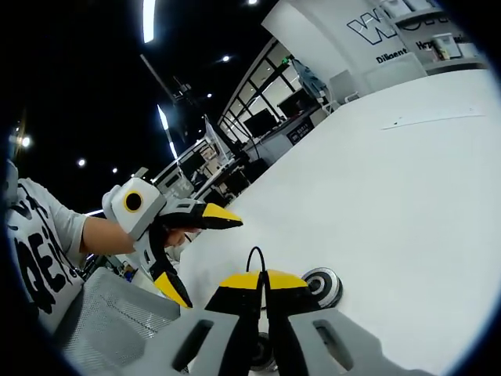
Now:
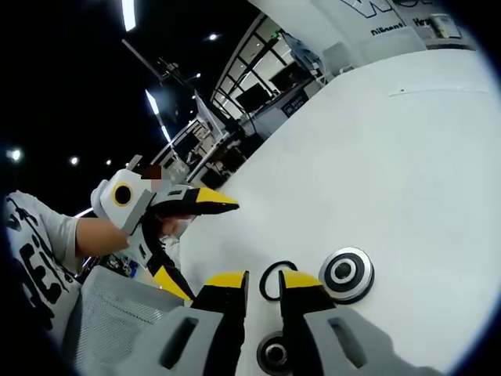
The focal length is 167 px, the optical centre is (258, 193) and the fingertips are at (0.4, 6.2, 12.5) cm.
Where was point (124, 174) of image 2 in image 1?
[137, 182]
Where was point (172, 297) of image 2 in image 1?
[170, 302]
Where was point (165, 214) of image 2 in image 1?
[172, 225]
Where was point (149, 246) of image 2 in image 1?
[153, 252]
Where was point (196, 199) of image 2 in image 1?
[202, 213]
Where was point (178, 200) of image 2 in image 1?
[185, 213]
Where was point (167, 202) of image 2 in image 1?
[175, 214]
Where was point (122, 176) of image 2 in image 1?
[134, 184]
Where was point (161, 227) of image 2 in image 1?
[167, 237]
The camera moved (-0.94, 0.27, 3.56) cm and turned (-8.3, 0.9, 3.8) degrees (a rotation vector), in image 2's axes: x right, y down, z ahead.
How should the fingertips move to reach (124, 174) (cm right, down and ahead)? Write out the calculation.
Match in image 1: (137, 182)
Lens distortion: too large to triangulate
Depth by eye ≈ 15.7 cm
Right of the camera ≈ -16.5 cm
Down from the camera ≈ -2.4 cm
Offset = (right, down, depth) - fingertips = (-16.5, -2.4, 15.7) - (0.4, 6.2, 12.5) = (-16.9, -8.6, 3.2) cm
Between the fingers? no
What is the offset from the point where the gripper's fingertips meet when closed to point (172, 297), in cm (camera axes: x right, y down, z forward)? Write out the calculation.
Match in image 1: (170, 302)
Lens distortion: too large to triangulate
Depth by eye ≈ 24.0 cm
Right of the camera ≈ -16.2 cm
Down from the camera ≈ 19.8 cm
Offset = (right, down, depth) - fingertips = (-16.2, 19.8, 24.0) - (0.4, 6.2, 12.5) = (-16.6, 13.6, 11.5) cm
Between the fingers? no
